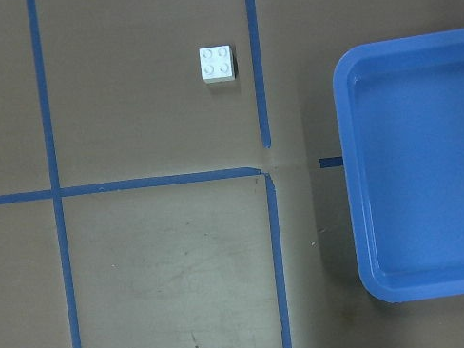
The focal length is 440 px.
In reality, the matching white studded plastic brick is 3 centimeters wide.
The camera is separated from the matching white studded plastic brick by 46 centimeters.
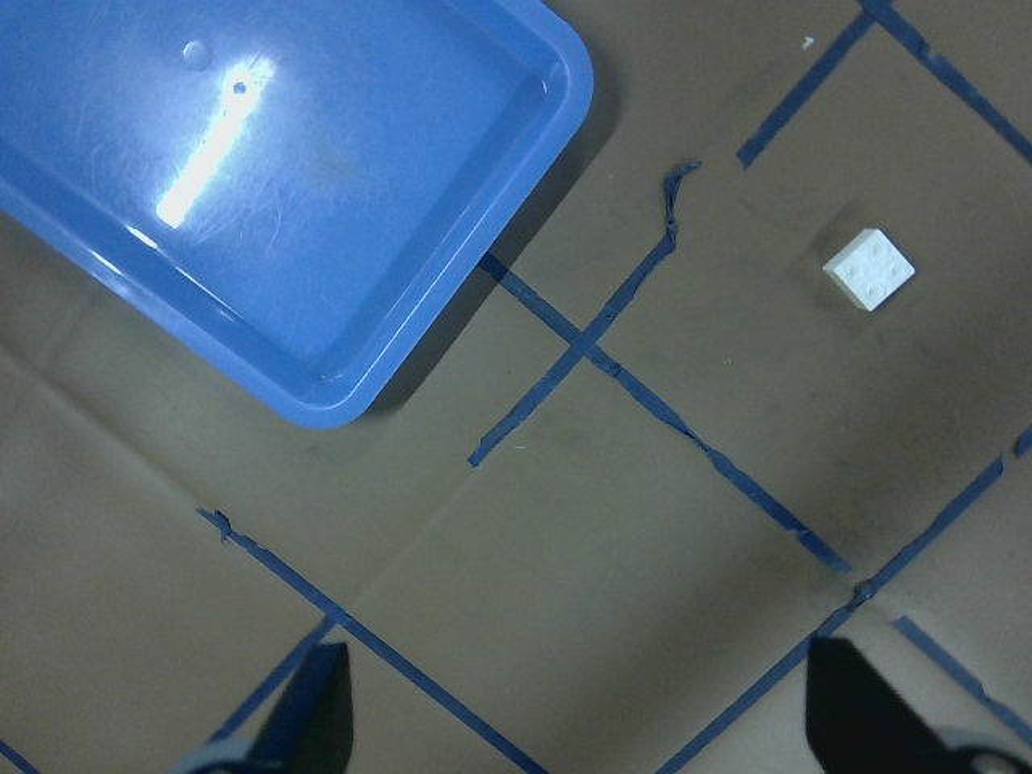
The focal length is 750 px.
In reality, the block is 3 centimeters wide.
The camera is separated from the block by 41 centimeters.
